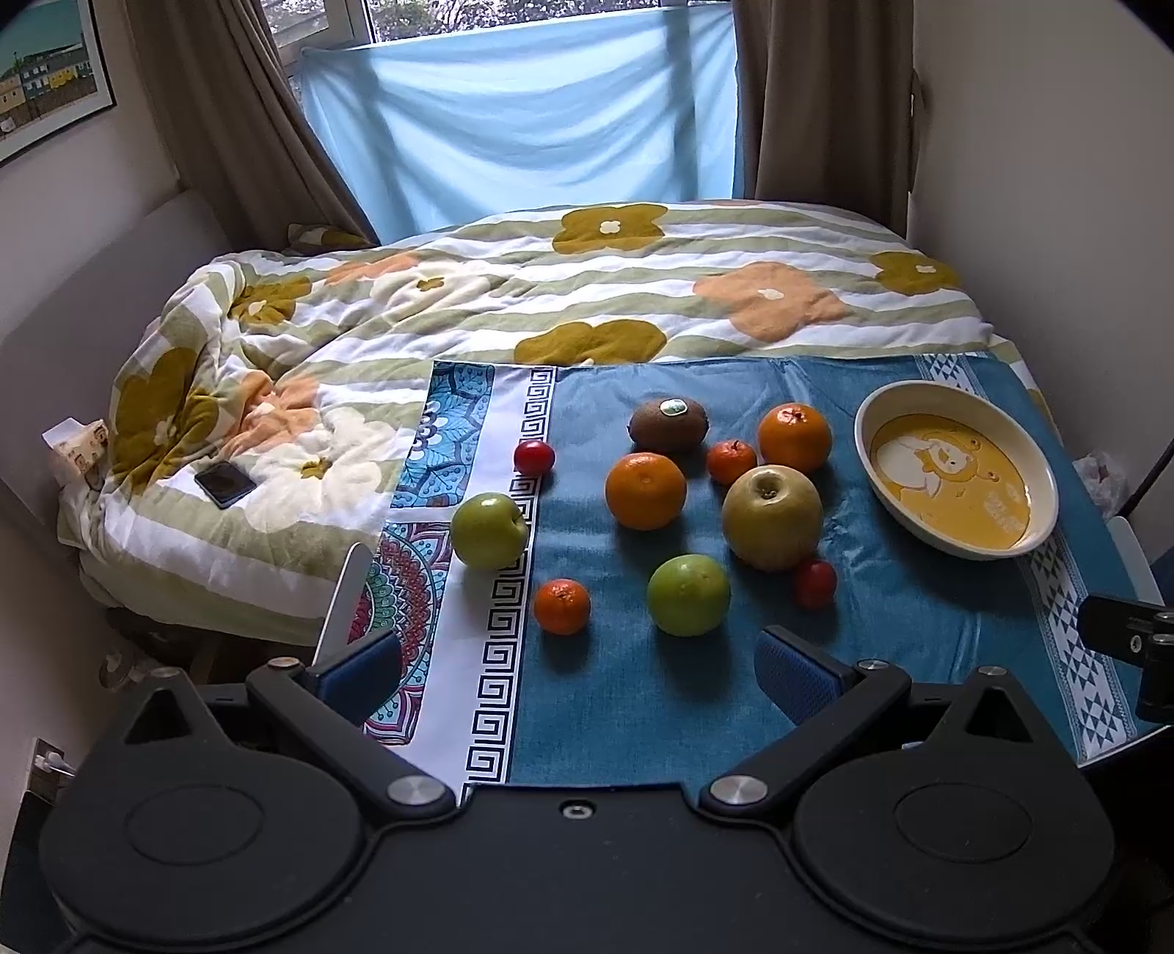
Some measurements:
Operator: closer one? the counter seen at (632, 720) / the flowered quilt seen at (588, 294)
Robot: The counter, by the look of it.
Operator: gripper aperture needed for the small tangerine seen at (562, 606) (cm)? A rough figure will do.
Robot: I'd estimate 4 cm.
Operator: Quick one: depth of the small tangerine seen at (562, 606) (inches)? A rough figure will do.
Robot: It's roughly 14 in from the lens.
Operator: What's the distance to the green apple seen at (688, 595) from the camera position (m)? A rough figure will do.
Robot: Around 0.33 m.
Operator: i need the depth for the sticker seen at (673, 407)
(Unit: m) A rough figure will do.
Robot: It's roughly 0.44 m from the lens.
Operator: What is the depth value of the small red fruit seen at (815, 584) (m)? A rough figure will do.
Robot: Close to 0.34 m.
